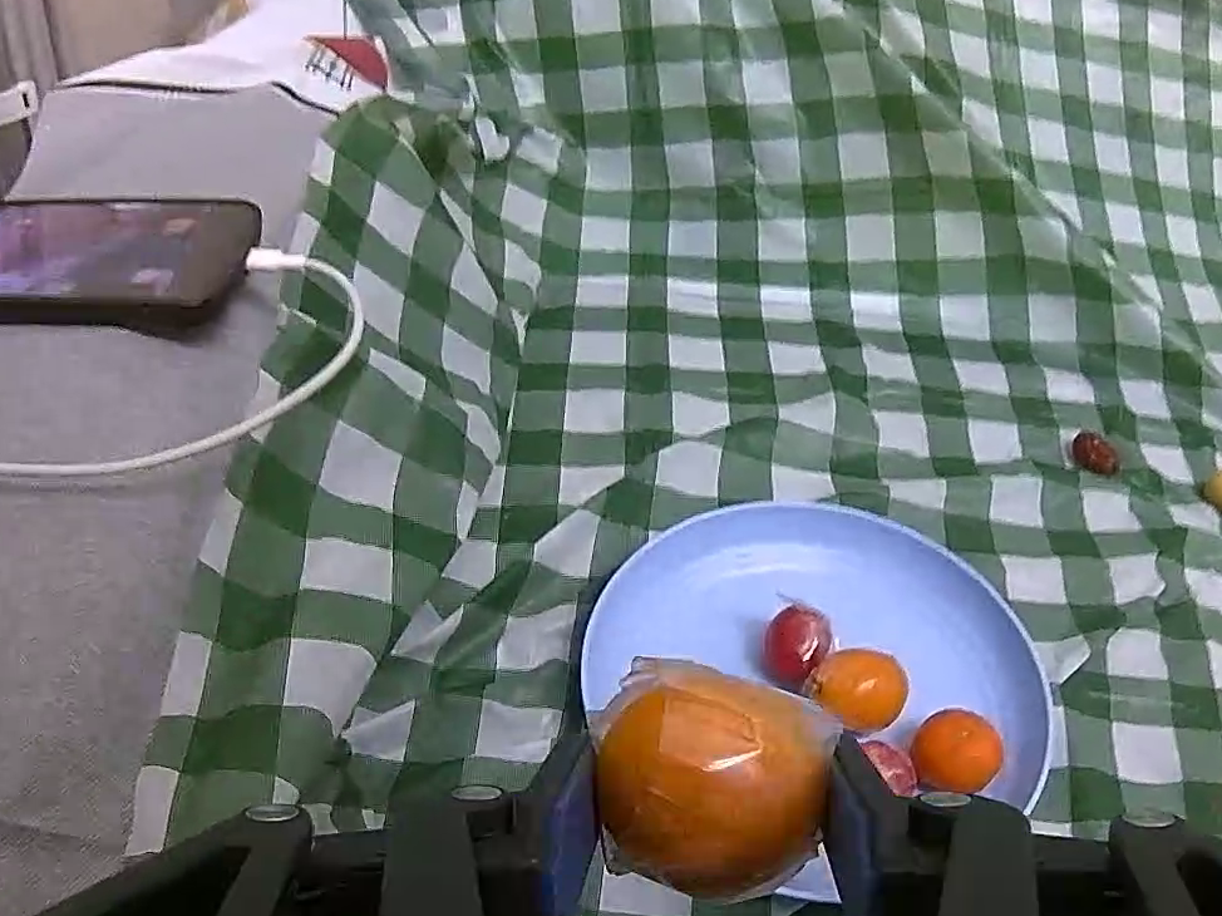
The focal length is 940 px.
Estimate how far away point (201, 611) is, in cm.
26.1
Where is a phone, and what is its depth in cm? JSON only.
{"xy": [147, 265], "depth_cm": 28.3}
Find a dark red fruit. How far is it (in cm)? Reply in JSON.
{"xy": [1088, 446], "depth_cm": 52.1}
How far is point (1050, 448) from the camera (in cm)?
53.5
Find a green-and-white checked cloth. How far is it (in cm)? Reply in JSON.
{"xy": [900, 94], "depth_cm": 56.1}
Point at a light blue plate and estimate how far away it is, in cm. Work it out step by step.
Pixel: (696, 592)
Edge pixels: (605, 586), (1047, 683)
Apparent span = sqrt((1047 - 605)**2 + (683 - 586)**2) = 453 px
Real span ~ 19.6 cm
Depth = focal length * real span / apparent span = 940 * 19.6 / 453 = 40.7 cm
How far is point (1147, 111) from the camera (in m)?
0.618
